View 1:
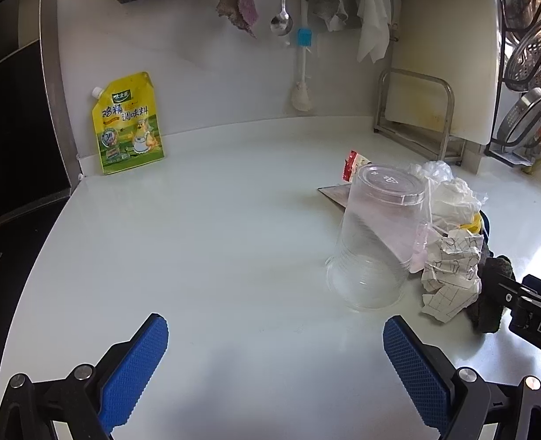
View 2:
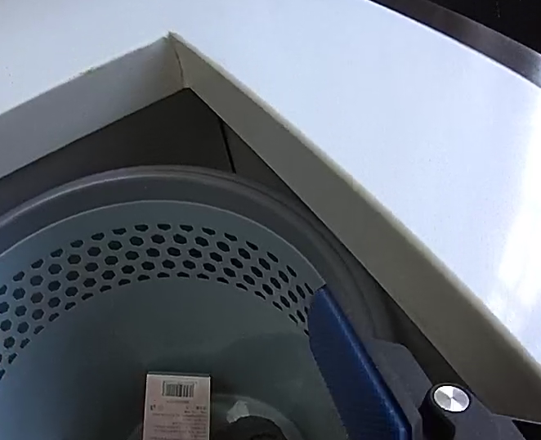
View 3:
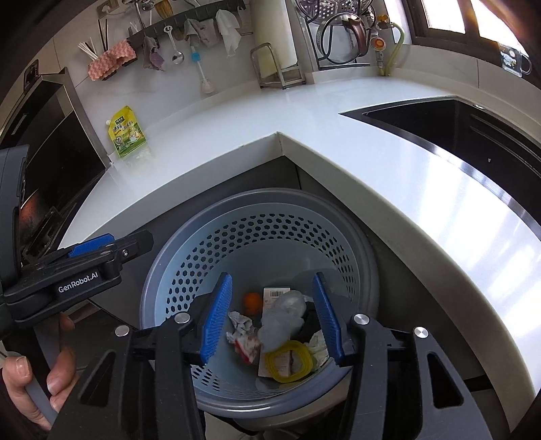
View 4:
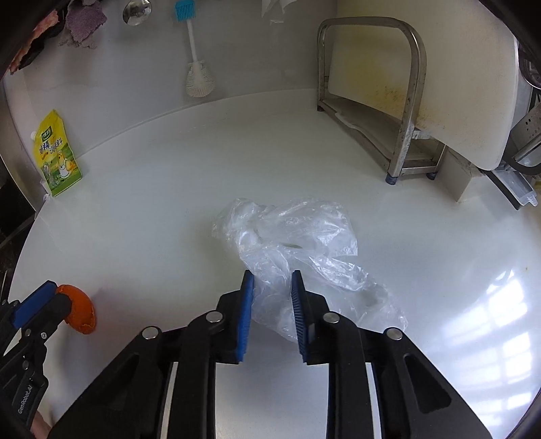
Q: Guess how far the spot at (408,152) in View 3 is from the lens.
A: 151 millimeters
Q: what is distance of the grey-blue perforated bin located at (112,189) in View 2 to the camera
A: 282 millimeters
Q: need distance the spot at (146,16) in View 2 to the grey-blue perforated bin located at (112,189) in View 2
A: 107 millimeters
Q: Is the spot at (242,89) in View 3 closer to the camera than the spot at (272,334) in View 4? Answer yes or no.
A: no
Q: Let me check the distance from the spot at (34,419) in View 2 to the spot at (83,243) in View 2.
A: 149 millimeters
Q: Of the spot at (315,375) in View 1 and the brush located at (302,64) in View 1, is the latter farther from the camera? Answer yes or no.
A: yes
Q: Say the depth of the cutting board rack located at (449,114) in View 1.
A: 379 millimeters
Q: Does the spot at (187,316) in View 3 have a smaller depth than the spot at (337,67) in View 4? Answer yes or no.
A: yes
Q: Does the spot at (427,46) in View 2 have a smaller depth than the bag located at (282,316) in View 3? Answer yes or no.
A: yes
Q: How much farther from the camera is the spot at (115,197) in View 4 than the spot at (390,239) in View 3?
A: 89 millimeters
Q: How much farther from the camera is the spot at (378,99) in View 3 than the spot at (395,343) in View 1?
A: 190 millimeters
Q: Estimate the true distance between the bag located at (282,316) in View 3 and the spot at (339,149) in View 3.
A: 287 millimeters
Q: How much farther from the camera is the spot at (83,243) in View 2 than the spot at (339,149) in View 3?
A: 126 millimeters
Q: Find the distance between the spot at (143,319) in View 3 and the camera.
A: 188 millimeters
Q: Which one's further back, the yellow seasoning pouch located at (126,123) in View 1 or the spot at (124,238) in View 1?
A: the yellow seasoning pouch located at (126,123) in View 1
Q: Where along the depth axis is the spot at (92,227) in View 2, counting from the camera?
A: 298 millimeters
